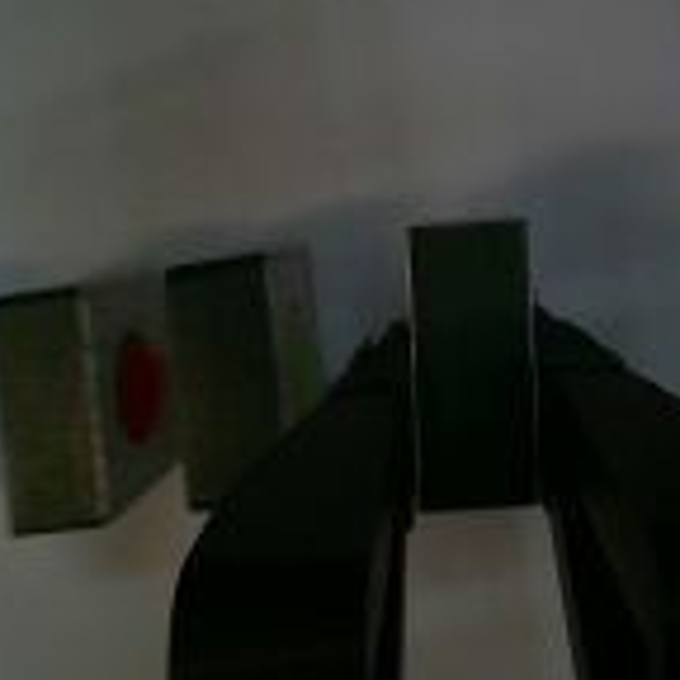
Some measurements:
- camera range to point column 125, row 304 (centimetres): 17.4
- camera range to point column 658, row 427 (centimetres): 9.2
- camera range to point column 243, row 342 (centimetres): 15.0
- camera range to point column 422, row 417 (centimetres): 10.9
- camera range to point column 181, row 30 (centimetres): 17.8
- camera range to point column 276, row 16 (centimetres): 17.3
